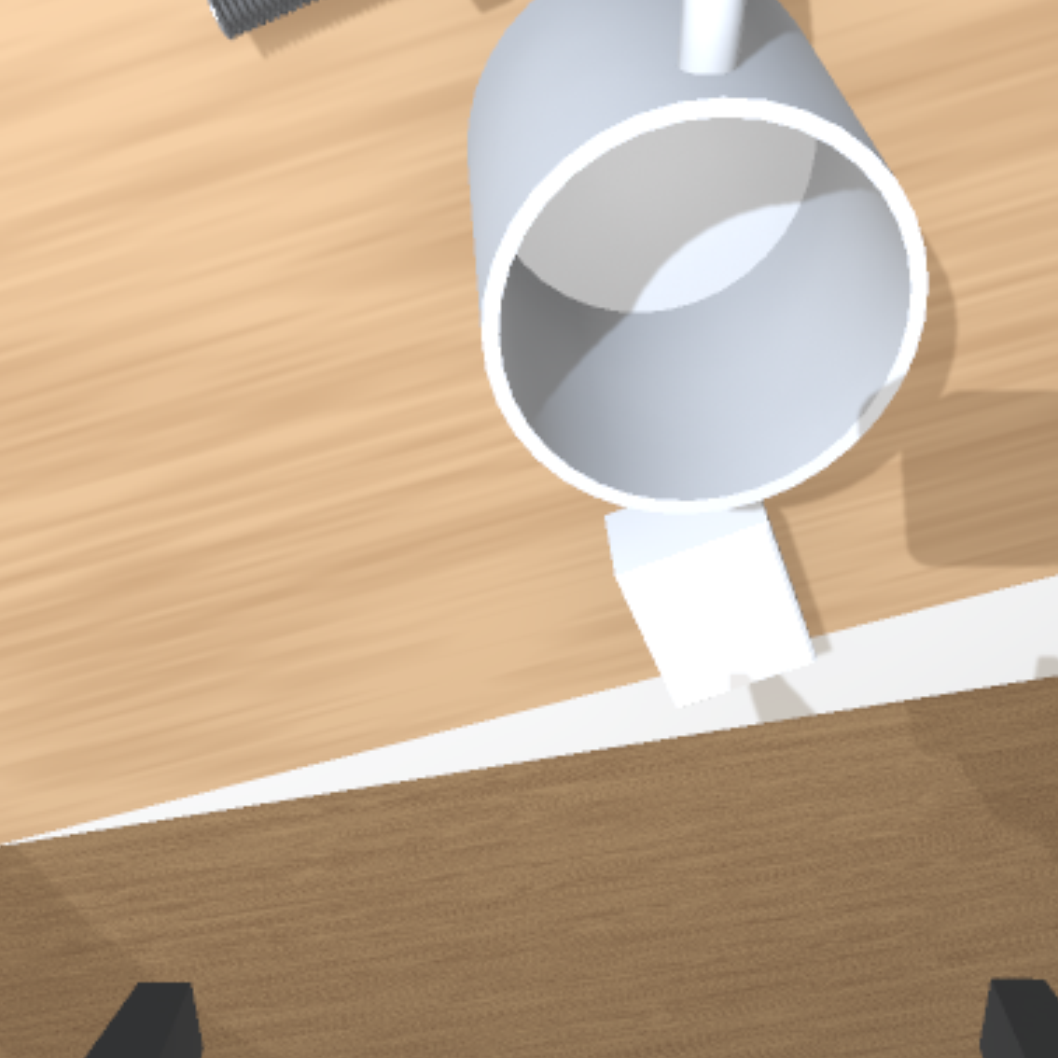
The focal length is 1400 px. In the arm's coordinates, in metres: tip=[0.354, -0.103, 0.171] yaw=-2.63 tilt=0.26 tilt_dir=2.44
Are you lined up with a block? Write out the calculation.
Block: at (709, 597)
Spot straight below the gripper: (475, 5)
Gap right in the image ≈ 0.050 m
Gap up in the image ≈ -0.131 m
Image right, in the arm's axes = (cos(yaw), sin(yaw)) = (cos(-2.63), sin(-2.63)) = (-0.872, -0.490)
Image up, in the arm's axes = (-sin(yaw), cos(yaw)) = (0.490, -0.872)
Move = gap right * image right + gap up * image up = 0.050 * (-0.872, -0.490) + (-0.131) * (0.490, -0.872) = (-0.108, 0.090) m
Goal = tip + move = (0.354, -0.103) + (-0.108, 0.090) = (0.246, -0.013) m
Distance to move = sqrt((-0.108)^2 + 0.090^2) = 0.141 m
Lined up (within 0.02 m)? 0.141 >= 0.02, so no
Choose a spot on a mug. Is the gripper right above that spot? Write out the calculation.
Mug: at (684, 239)
Spot straight below the gripper: (475, 5)
Gap right in the image ≈ 0.044 m
Gap up in the image ≈ -0.049 m
Image right, in the arm's axes = (cos(yaw), sin(yaw)) = (cos(-2.63), sin(-2.63)) = (-0.872, -0.490)
Image up, in the arm's axes = (-sin(yaw), cos(yaw)) = (0.490, -0.872)
Move = gap right * image right + gap up * image up = 0.044 * (-0.872, -0.490) + (-0.049) * (0.490, -0.872) = (-0.062, 0.021) m
Goal = tip + move = (0.354, -0.103) + (-0.062, 0.021) = (0.292, -0.082) m
Distance to move = sqrt((-0.062)^2 + 0.021^2) = 0.065 m
Lined up (within 0.02 m)? 0.065 >= 0.02, so no
